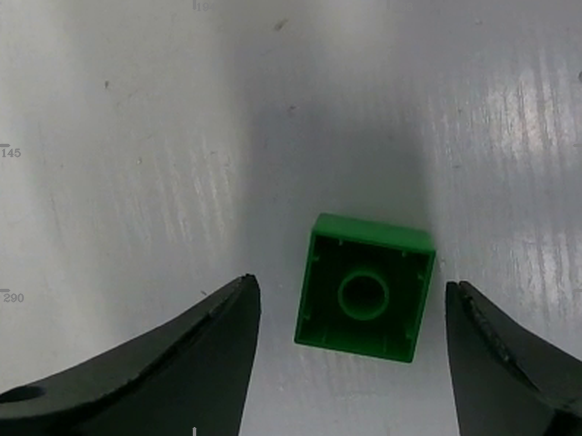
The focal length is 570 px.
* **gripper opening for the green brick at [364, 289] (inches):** 1.2
